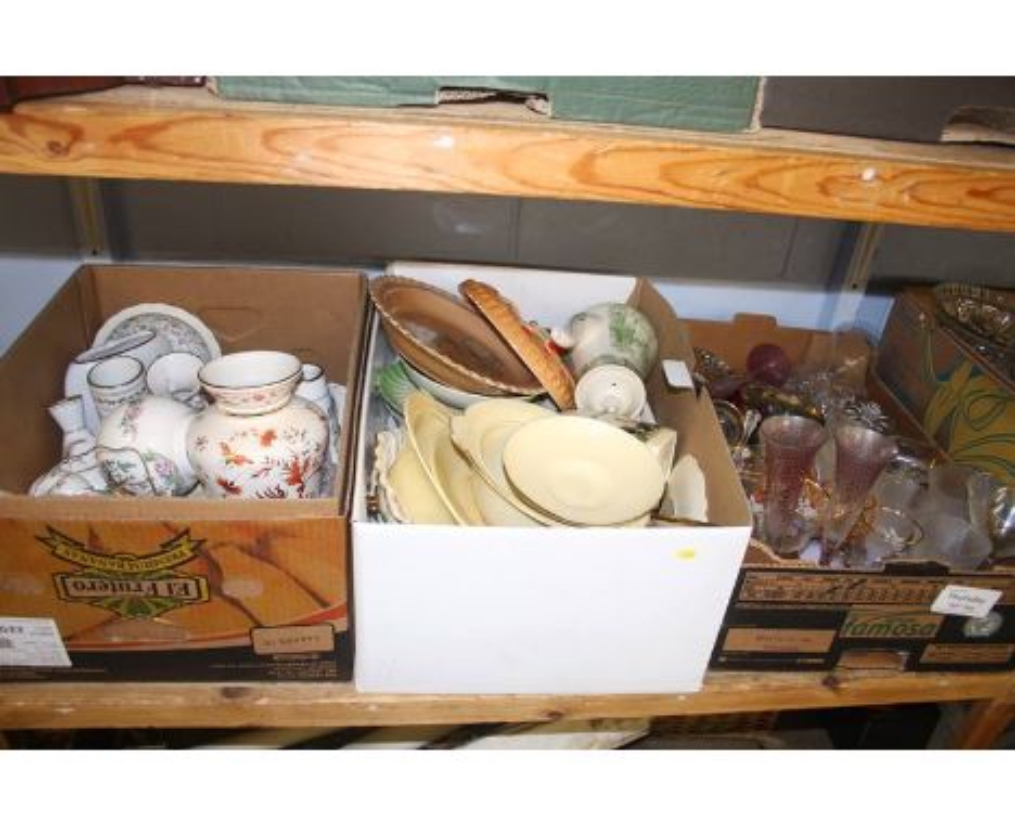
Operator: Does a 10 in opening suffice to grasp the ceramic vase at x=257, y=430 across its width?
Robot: yep
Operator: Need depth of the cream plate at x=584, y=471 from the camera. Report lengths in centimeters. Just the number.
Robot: 106.4
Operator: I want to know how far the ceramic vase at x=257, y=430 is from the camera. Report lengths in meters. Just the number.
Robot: 0.993
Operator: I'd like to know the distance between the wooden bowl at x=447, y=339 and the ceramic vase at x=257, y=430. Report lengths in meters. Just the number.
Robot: 0.310
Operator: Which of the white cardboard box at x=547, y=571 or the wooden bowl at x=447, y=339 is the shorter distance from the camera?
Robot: white cardboard box
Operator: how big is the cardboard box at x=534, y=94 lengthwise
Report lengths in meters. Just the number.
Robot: 0.466
